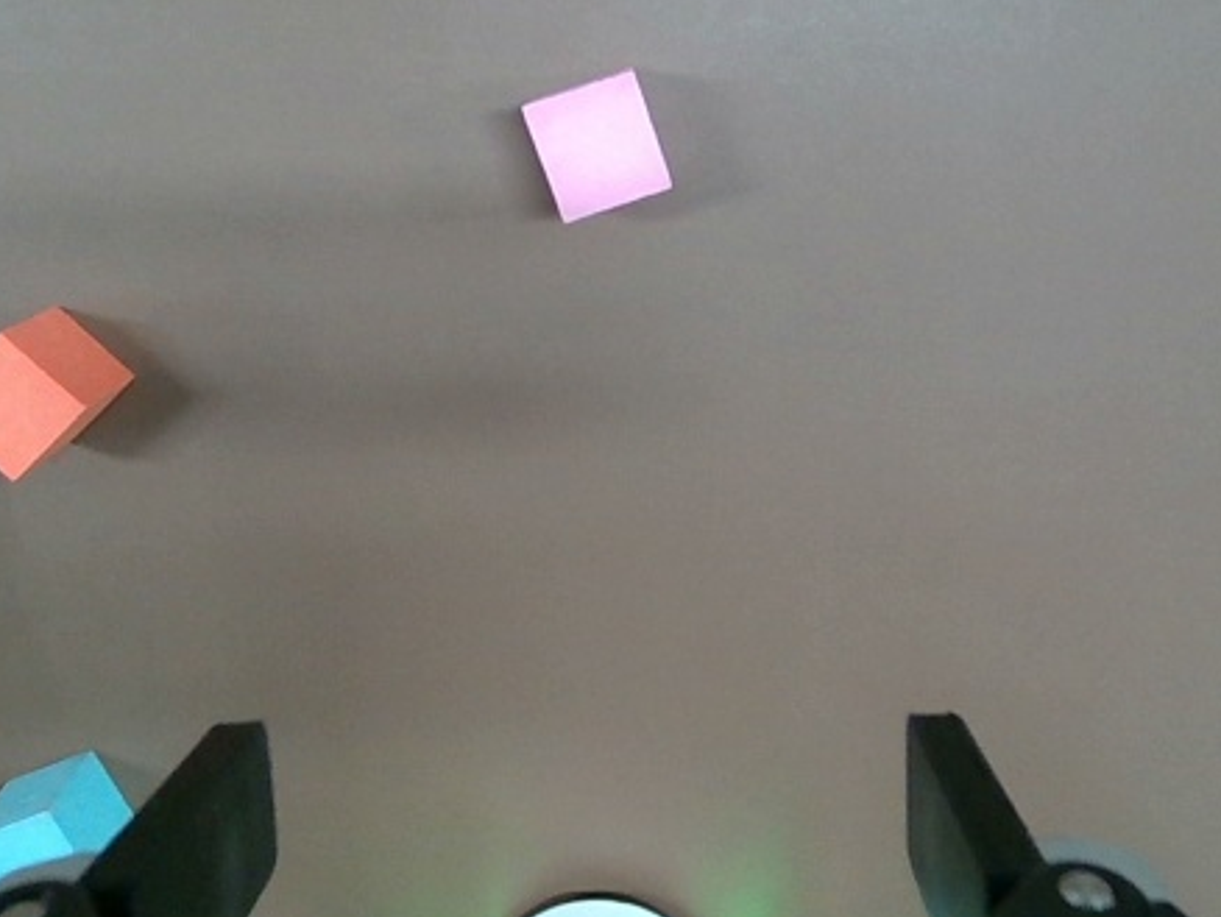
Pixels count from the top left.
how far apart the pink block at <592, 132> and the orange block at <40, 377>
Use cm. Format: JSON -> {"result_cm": 32.4}
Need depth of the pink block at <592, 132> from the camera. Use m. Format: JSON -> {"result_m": 0.542}
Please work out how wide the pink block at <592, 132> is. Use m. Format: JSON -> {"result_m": 0.058}
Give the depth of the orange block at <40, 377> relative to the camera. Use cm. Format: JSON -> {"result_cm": 57.4}
